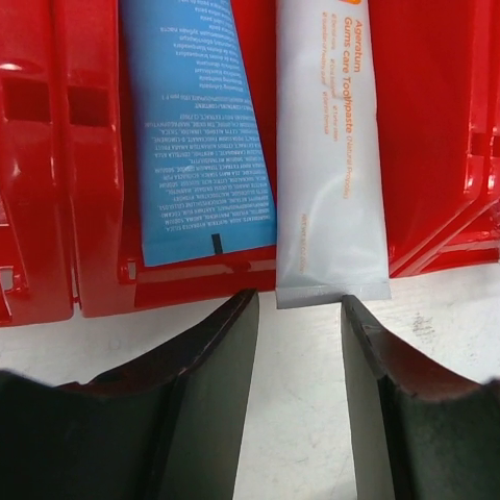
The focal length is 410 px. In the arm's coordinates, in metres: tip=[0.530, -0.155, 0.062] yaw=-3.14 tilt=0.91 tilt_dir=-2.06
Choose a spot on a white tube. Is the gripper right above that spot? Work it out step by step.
White tube: pixel (330, 247)
Spot straight below the gripper: (297, 301)
Offset right in the image ≈ 0.007 m
Offset up in the image ≈ 0.021 m
Image right, in the arm's axes = (cos(yaw), sin(yaw)) = (cos(-3.14), sin(-3.14)) = (-1.000, -0.002)
Image up, in the arm's axes = (-sin(yaw), cos(yaw)) = (0.002, -1.000)
Move = offset right × image right + offset up × image up = 0.007 × (-1.000, -0.002) + 0.021 × (0.002, -1.000) = (-0.007, -0.021) m
Target = tip + move = (0.530, -0.155) + (-0.007, -0.021) = (0.523, -0.176) m
Length of the move = √((-0.007)² + (-0.021)²) = 0.022 m
Lined up (within 0.02 m)? 0.022 ≥ 0.02, so no
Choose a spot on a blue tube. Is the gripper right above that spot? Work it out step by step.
Blue tube: pixel (205, 193)
Spot straight below the gripper: (297, 301)
Offset right in the image ≈ -0.034 m
Offset up in the image ≈ 0.038 m
Image right, in the arm's axes = (cos(yaw), sin(yaw)) = (cos(-3.14), sin(-3.14)) = (-1.000, -0.002)
Image up, in the arm's axes = (-sin(yaw), cos(yaw)) = (0.002, -1.000)
Move = offset right × image right + offset up × image up = -0.034 × (-1.000, -0.002) + 0.038 × (0.002, -1.000) = (0.034, -0.038) m
Target = tip + move = (0.530, -0.155) + (0.034, -0.038) = (0.564, -0.193) m
Length of the move = √(0.034² + (-0.038)²) = 0.051 m
Lined up (within 0.02 m)? 0.051 ≥ 0.02, so no
